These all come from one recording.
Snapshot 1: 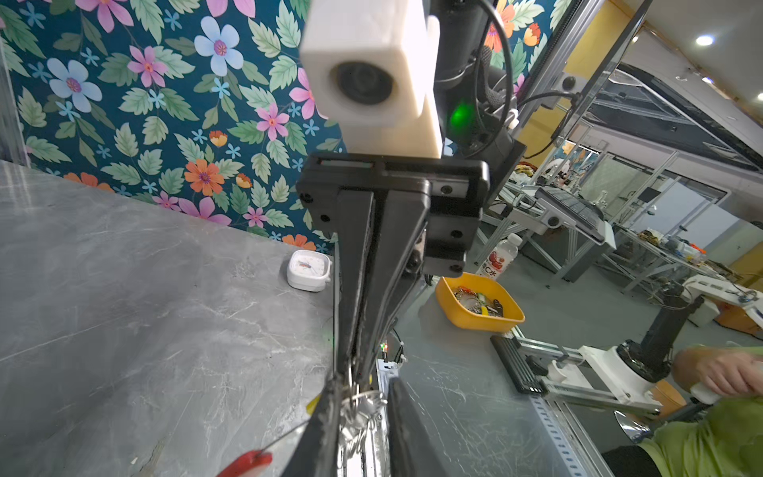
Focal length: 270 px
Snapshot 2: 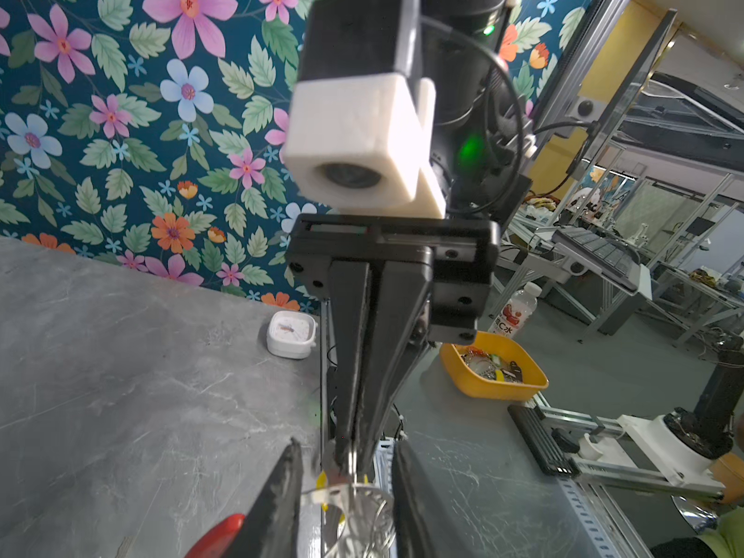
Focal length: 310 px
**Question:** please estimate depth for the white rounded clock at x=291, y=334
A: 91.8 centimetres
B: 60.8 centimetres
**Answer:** B

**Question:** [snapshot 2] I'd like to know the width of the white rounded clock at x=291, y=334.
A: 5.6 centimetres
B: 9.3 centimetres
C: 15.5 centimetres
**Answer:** B

